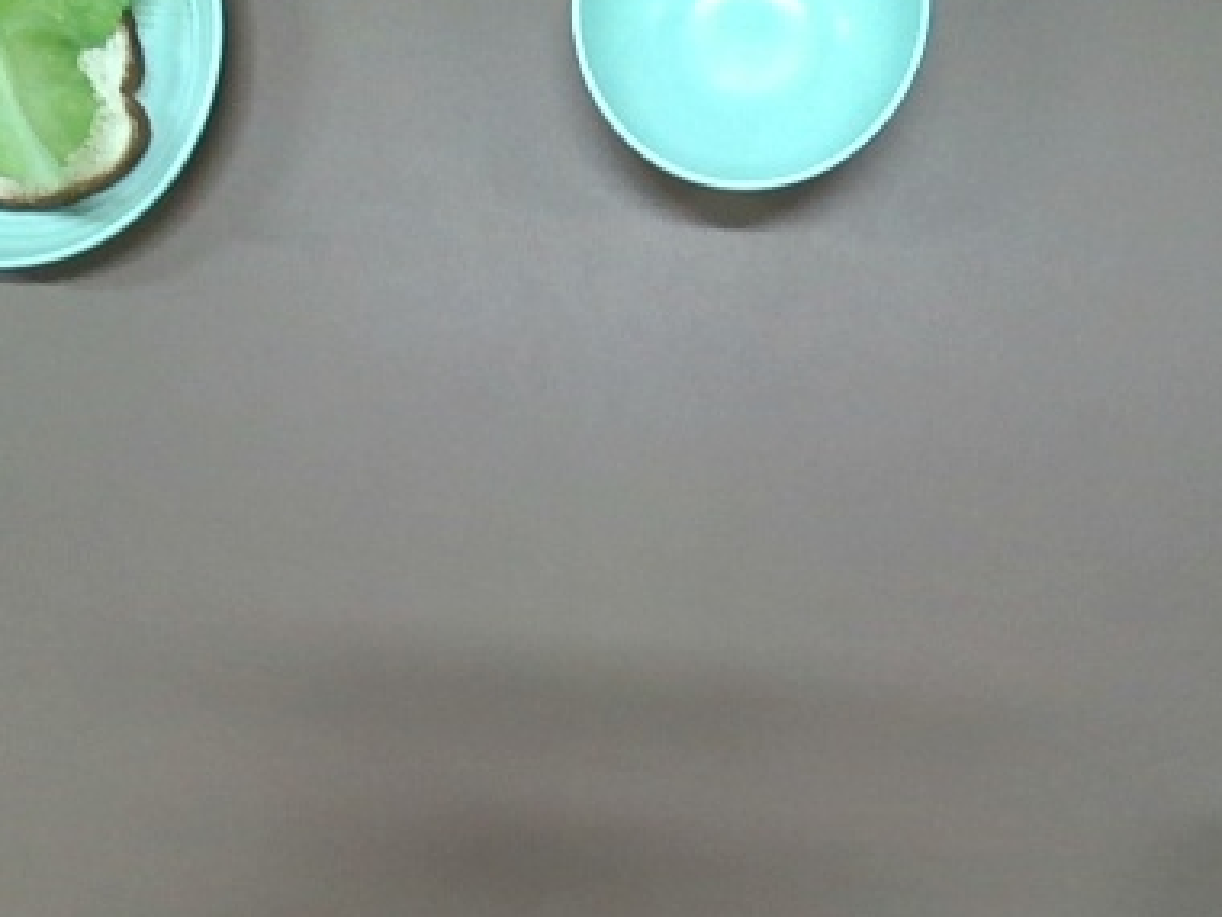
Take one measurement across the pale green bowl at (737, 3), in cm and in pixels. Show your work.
True span ≈ 13.5 cm
Edge pixels: (574, 3), (930, 3)
Span in the image = 930 - 574 = 356 px
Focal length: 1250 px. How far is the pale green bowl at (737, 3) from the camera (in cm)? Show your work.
Depth = focal length * true span / span in the image = 1250 * 13.5 / 356 = 47.4 cm
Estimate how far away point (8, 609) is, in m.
0.57
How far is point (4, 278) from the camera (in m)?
0.55
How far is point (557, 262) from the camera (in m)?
0.54
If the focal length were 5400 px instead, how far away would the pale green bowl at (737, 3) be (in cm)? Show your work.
Depth = focal length * true span / span in the image = 5400 * 13.5 / 356 = 204.8 cm
